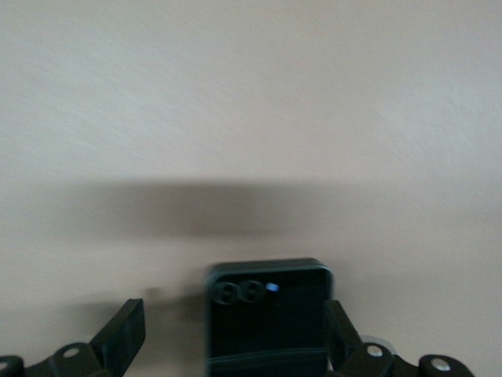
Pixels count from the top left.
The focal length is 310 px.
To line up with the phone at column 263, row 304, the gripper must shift right.
